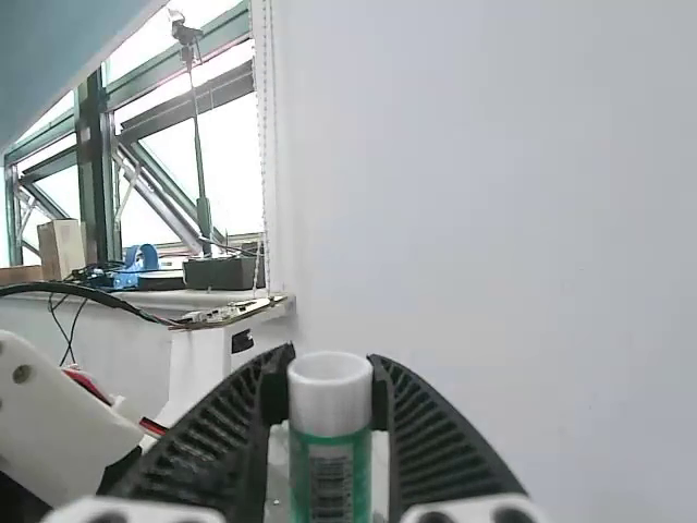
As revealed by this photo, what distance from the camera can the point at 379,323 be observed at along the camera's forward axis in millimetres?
600

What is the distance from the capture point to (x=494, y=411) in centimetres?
50.0

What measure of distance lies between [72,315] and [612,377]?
4.393 feet

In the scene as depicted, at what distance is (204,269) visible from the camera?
2.828ft

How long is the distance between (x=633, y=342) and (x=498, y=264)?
5.39 inches

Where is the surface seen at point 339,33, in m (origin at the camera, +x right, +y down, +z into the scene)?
(-0.025, -0.291, 0.626)

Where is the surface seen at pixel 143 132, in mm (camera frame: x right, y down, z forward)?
(-522, -314, 1193)

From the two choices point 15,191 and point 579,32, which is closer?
point 579,32

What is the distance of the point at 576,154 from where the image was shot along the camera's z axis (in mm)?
440

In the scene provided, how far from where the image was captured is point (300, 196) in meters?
0.685

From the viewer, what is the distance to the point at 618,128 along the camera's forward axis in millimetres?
418

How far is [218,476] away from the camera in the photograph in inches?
3.32

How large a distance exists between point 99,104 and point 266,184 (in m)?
0.813

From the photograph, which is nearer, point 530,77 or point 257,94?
point 530,77

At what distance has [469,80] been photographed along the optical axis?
0.507 m

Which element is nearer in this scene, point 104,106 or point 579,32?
point 579,32

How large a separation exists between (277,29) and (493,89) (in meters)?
0.364
